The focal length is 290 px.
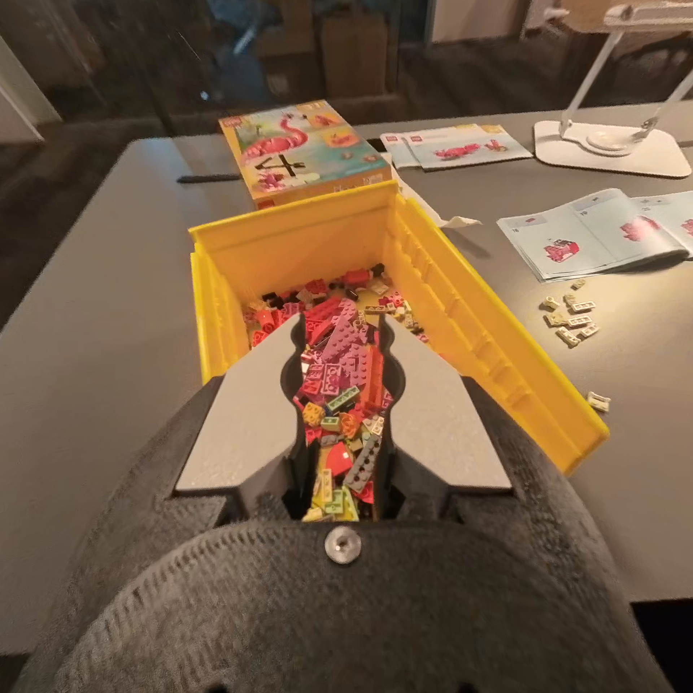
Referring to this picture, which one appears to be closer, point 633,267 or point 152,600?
point 152,600

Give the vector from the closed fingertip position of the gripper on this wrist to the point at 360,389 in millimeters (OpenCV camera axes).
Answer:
(14, 57, 129)

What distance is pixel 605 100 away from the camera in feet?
6.641

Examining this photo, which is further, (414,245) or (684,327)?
(684,327)

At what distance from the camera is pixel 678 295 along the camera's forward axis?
0.335 m

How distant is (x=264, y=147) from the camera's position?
42.5 cm

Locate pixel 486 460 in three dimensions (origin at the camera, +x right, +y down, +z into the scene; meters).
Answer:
(0.033, 0.027, 0.068)

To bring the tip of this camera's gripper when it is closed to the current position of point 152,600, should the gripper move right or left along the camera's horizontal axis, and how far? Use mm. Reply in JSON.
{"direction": "left", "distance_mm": 29}

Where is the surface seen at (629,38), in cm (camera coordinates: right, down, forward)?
(244.8, -266.1, 251.4)

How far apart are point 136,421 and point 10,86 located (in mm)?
3604

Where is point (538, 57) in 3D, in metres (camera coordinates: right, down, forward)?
(1.737, -2.612, 2.632)

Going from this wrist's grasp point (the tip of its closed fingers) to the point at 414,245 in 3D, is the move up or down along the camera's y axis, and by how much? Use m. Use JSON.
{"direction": "up", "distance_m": 0.086}

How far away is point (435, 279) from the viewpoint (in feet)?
0.895

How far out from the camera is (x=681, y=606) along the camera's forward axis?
0.821ft

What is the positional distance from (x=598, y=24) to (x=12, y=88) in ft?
12.122

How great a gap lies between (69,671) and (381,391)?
9.68 inches

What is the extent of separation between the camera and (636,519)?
0.224 m

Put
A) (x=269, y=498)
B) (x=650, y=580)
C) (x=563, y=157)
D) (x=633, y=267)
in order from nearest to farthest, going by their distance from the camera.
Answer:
(x=269, y=498)
(x=650, y=580)
(x=633, y=267)
(x=563, y=157)

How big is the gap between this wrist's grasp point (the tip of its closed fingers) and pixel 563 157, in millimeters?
588

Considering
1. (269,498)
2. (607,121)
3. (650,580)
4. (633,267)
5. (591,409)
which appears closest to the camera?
(269,498)

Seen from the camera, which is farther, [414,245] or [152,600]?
[414,245]

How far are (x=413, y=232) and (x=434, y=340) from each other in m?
0.111

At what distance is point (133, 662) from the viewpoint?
38mm

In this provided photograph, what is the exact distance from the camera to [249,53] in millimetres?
2670

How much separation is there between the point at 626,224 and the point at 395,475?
0.496 meters

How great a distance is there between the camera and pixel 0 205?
175.0 cm

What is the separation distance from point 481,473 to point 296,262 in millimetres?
304
